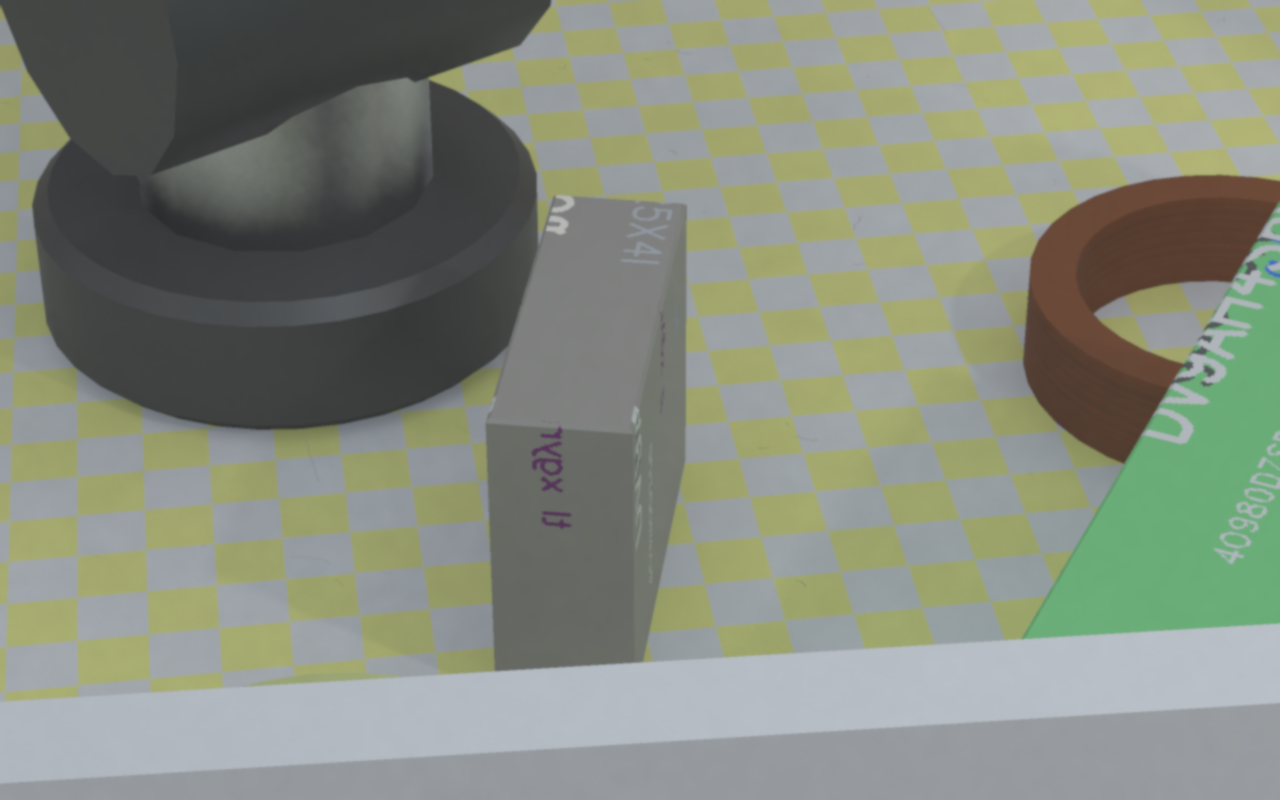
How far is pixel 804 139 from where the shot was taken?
866mm

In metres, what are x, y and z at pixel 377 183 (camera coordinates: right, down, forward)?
(-0.060, -0.050, 0.756)

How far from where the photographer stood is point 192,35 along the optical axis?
0.692 meters

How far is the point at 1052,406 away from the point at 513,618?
15.7 centimetres

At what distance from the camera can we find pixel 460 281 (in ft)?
2.467

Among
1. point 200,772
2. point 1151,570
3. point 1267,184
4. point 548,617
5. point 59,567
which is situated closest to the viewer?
point 200,772

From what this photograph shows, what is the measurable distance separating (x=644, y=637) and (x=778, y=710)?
353mm

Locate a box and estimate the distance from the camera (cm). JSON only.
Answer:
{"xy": [589, 436], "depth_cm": 63.9}

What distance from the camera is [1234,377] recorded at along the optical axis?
60.1 cm

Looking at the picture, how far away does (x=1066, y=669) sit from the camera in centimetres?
33.8

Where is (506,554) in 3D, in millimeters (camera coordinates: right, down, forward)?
(-27, 31, 659)

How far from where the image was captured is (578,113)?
2.879 feet

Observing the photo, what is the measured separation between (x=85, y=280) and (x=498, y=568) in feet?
0.482

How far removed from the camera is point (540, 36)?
913mm

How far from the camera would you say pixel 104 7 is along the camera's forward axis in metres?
0.712

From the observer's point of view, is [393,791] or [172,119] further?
[172,119]

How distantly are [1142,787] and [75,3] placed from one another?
44.2cm

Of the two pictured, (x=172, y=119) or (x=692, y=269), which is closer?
(x=172, y=119)
